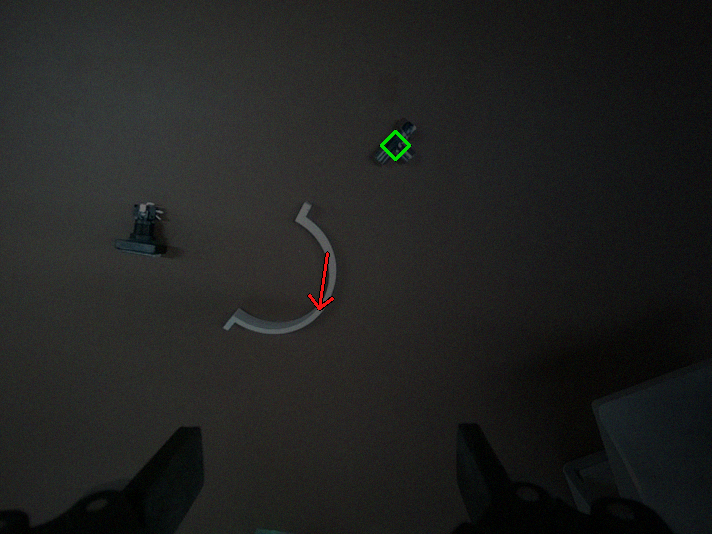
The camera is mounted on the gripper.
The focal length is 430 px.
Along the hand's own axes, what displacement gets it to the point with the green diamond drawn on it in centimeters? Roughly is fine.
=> right by 5 cm, then up by 18 cm, then forward by 36 cm
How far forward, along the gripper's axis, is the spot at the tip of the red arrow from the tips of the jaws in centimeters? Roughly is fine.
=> ~40 cm
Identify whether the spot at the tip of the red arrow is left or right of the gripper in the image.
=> left
